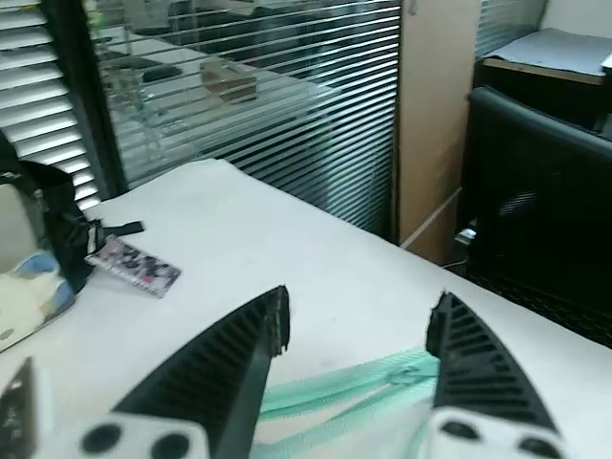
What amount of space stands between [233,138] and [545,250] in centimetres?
55.9

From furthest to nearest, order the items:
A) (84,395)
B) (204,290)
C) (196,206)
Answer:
(196,206), (204,290), (84,395)

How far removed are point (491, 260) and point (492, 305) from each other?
0.21 m

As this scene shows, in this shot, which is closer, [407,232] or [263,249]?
[263,249]

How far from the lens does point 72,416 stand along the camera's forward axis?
1.276 ft

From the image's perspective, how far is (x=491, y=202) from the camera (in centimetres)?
61.8

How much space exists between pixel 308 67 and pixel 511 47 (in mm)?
845

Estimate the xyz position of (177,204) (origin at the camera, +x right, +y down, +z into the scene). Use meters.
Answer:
(-0.215, -0.040, 0.675)

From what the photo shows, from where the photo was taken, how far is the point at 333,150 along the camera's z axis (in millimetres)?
1042

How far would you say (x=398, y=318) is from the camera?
0.48 m

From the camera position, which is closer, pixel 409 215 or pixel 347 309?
pixel 347 309

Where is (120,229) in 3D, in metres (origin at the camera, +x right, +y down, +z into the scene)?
(-0.270, 0.001, 0.599)

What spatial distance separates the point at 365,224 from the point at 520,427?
1211 millimetres

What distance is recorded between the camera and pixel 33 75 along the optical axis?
0.54 m

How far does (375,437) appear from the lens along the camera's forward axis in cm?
37.4

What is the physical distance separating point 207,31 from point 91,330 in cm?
48.9

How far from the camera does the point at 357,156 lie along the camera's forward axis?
111.9cm

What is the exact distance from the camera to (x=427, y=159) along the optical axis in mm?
1209

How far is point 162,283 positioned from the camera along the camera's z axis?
51.1 centimetres

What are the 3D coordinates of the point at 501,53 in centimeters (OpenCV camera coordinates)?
(56.9, -53.8, 131.9)

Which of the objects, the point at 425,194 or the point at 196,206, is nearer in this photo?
the point at 196,206

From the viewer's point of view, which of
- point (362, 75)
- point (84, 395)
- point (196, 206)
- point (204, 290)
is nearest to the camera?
point (84, 395)

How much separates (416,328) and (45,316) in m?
0.40
